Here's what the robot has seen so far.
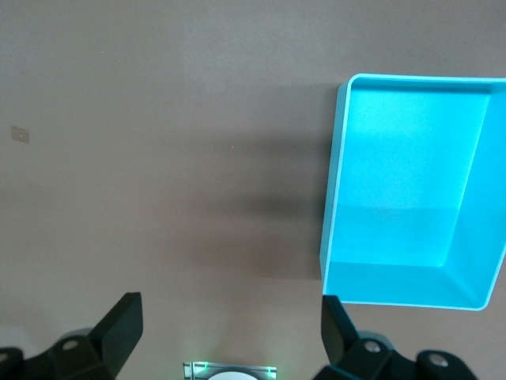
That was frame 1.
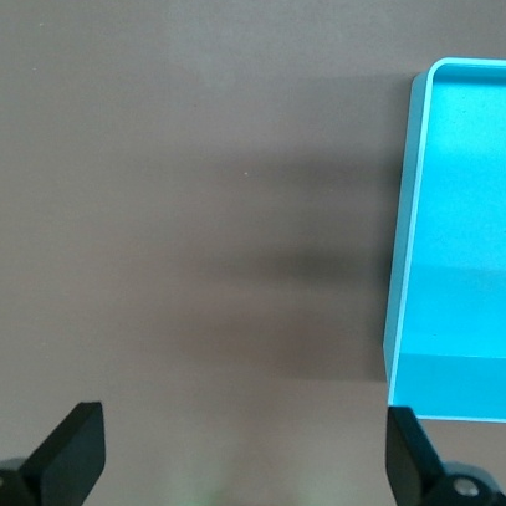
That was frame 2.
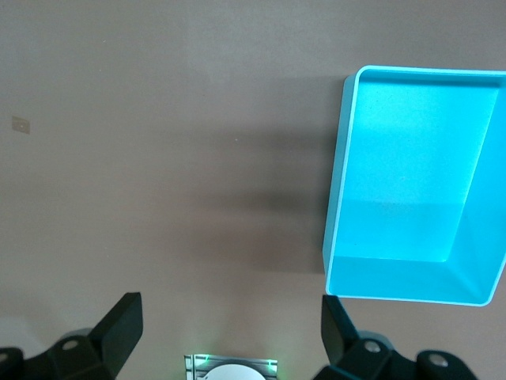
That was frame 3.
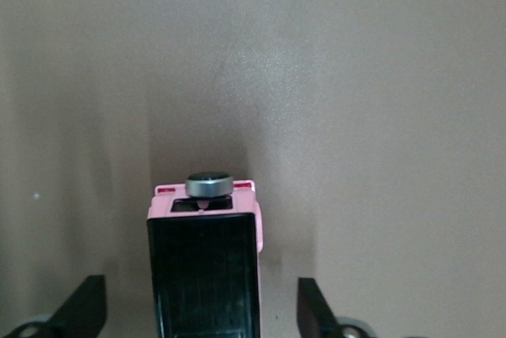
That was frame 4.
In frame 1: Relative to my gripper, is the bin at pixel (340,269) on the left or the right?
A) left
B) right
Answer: B
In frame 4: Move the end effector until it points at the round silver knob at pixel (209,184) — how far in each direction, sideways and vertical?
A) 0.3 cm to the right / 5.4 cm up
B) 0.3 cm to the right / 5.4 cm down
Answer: A
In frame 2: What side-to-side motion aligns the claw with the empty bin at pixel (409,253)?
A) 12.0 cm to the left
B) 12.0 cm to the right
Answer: B
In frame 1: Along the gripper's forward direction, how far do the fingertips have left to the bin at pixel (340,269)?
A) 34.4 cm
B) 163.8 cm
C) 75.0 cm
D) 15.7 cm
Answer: A
